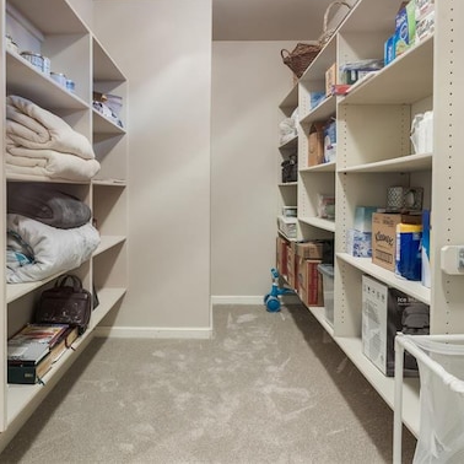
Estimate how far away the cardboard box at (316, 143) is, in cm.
236.8
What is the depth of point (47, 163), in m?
1.41
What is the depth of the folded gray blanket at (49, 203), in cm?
160.1
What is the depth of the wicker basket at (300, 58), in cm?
268.7
